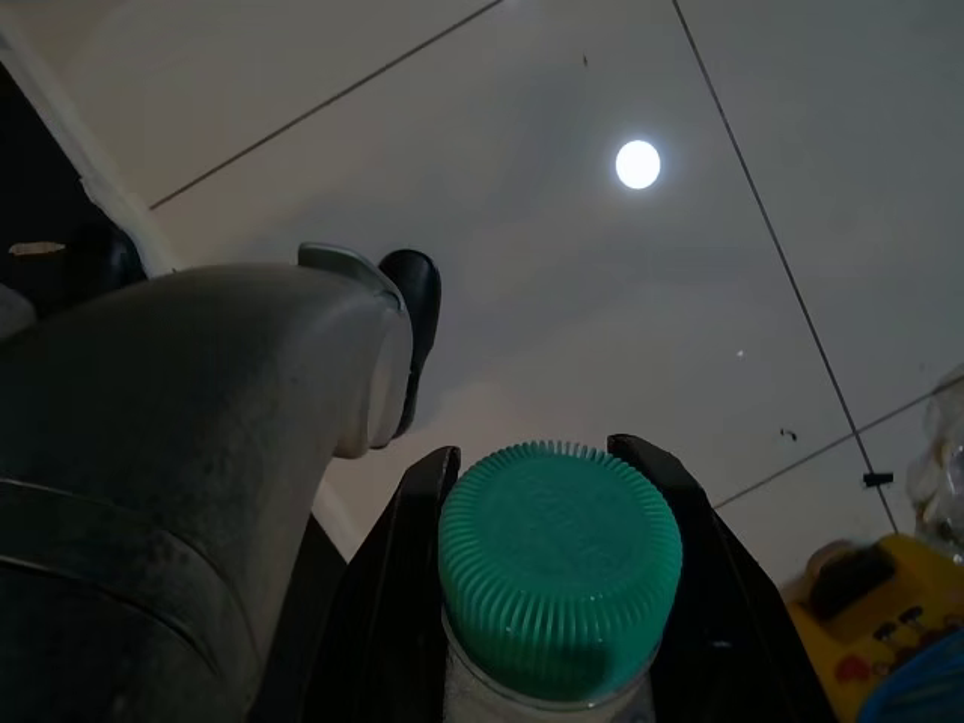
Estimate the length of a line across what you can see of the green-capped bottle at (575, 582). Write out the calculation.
True size ≈ 2.6 cm
Opposite edges: (440, 582), (678, 582)
Size in the image = 678 − 440 = 238 px
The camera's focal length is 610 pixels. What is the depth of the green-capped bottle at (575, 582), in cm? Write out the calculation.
Depth = focal length × true size ÷ size in the image = 610 × 2.6 ÷ 238 = 6.7 cm
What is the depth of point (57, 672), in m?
0.086
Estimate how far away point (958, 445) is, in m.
0.662
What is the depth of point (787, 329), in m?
0.641
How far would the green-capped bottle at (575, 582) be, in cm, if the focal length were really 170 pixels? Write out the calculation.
Depth = focal length × true size ÷ size in the image = 170 × 2.6 ÷ 238 = 1.9 cm
